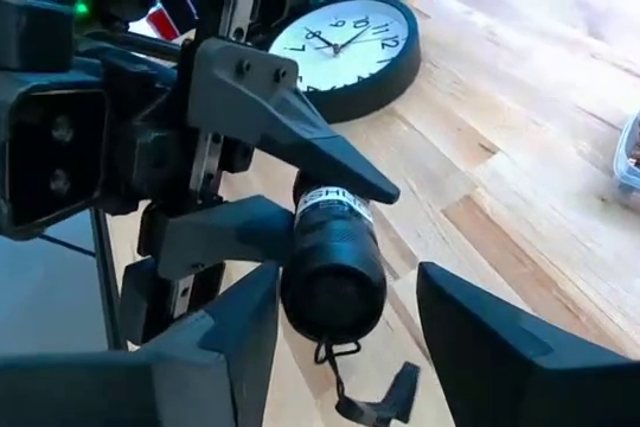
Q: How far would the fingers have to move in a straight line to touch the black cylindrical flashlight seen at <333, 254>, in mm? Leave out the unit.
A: 18
